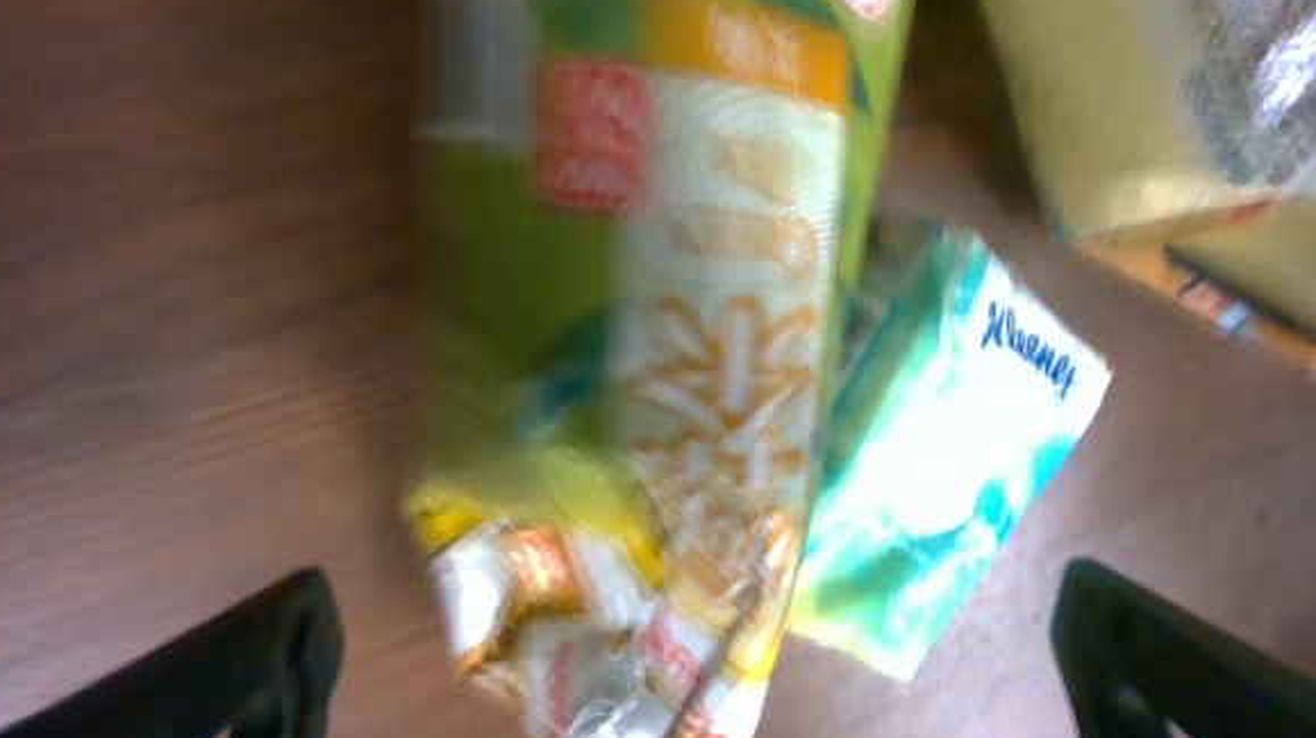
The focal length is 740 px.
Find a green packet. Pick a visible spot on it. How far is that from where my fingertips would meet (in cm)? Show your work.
Where the fingertips would meet: at (695, 605), depth ~ 9.5 cm
Green packet: at (964, 407), depth ~ 12.4 cm
Ahead = object depth - fingertip depth = 12.4 - 9.5 = 2.9 cm
Right of the fingertips ~ 4.5 cm
Down from the fingertips ~ -2.3 cm
Straight-line distance = sqrt(ahead**2 + right**2 + down**2) = sqrt(2.9**2 + 4.5**2 + (-2.3)**2) = 5.8 cm
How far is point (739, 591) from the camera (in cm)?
8.7
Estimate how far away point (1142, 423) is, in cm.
18.4
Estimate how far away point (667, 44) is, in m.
0.07
